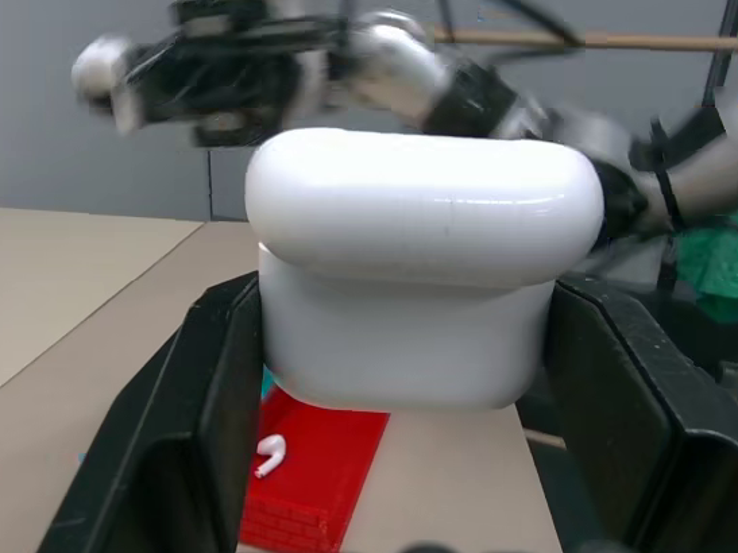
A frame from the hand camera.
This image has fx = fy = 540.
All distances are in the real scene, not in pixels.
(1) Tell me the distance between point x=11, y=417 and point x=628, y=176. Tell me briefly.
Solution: approx 43.9 cm
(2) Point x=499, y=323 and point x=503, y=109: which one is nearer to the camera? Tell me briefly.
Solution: Closer: point x=499, y=323
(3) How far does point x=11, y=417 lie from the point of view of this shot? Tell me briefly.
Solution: About 35.8 cm from the camera.
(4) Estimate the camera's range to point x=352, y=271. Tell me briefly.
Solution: Roughly 7.7 cm from the viewpoint.
